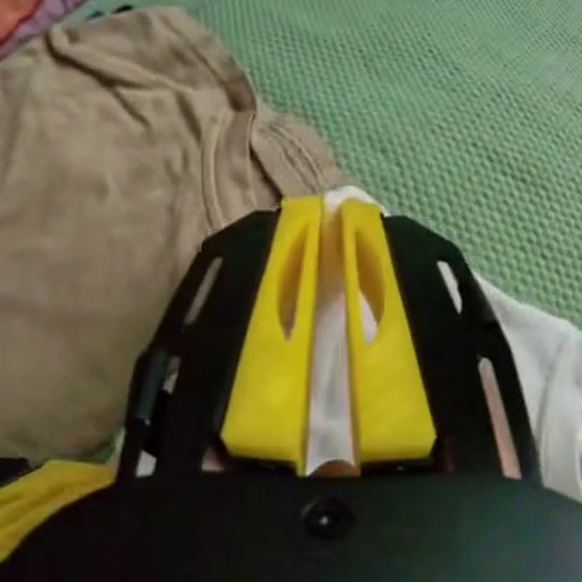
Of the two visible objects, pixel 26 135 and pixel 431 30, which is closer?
pixel 26 135

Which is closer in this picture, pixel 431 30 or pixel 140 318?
pixel 140 318

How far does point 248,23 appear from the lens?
12.86 inches

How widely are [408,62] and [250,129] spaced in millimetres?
161

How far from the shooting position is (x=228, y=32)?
1.073ft

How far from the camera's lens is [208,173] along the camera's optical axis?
0.816 ft

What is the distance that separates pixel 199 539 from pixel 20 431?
280 mm

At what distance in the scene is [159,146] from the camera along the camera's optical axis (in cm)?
26.2

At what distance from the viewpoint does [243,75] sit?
27.2 centimetres

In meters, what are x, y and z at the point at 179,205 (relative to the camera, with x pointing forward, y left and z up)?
(0.247, 0.072, 0.053)

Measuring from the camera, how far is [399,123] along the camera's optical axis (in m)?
0.281

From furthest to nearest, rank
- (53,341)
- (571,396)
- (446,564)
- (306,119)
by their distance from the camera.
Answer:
(306,119) → (53,341) → (571,396) → (446,564)

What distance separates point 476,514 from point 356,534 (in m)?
0.017

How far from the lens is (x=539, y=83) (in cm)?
27.5

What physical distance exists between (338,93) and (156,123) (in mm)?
147

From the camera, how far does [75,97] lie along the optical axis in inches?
10.78

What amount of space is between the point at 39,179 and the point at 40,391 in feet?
0.491

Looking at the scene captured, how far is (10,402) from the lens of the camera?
251 millimetres

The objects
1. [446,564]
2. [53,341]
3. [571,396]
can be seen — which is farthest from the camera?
[53,341]

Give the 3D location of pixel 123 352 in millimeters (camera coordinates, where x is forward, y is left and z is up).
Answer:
(248, 107, -42)

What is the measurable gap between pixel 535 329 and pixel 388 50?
261 mm

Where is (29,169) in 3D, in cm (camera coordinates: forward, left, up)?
(26.1, 20.2, 8.2)

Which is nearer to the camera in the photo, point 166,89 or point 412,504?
point 412,504
